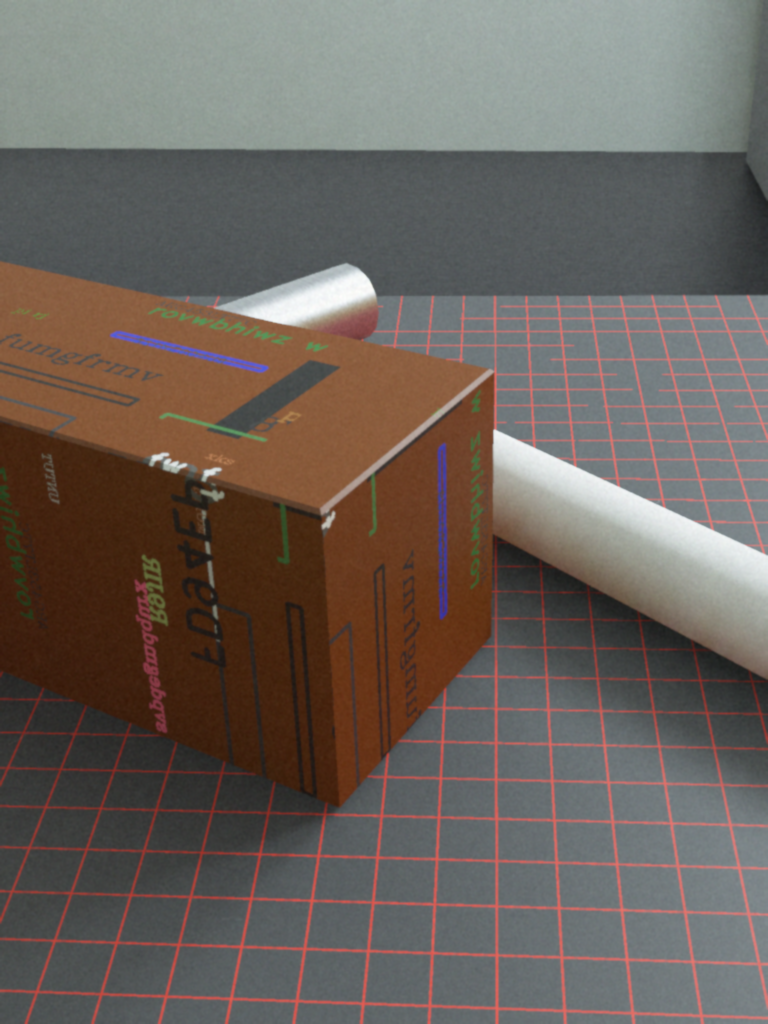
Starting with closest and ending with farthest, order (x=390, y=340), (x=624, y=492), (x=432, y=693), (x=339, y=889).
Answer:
(x=339, y=889) < (x=432, y=693) < (x=624, y=492) < (x=390, y=340)

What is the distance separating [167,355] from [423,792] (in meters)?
0.110

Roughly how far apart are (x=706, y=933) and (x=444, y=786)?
61 mm

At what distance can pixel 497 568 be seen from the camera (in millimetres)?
356

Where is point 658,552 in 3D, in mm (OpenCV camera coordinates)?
(64, 9, 318)

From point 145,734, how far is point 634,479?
0.164 meters

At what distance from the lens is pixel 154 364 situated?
0.983 ft

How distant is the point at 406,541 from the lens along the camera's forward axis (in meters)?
0.276

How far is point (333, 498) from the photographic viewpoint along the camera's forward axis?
0.813ft

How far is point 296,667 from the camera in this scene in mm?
267

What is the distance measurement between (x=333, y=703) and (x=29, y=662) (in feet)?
0.284

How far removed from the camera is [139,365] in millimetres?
299

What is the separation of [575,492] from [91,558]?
0.121 m

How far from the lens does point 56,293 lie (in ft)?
1.106

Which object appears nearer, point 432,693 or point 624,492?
point 432,693

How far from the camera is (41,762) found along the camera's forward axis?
0.296 metres

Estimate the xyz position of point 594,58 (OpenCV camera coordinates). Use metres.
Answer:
(0.479, -1.031, 3.126)

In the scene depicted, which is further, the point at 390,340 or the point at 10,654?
the point at 390,340

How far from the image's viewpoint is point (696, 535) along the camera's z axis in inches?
12.55

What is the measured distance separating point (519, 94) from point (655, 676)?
3.054m

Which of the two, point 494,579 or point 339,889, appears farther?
point 494,579

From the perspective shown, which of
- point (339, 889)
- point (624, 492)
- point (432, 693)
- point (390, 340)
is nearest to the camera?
point (339, 889)

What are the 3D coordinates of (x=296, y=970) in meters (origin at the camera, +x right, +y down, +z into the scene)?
(-0.016, 0.082, 0.246)
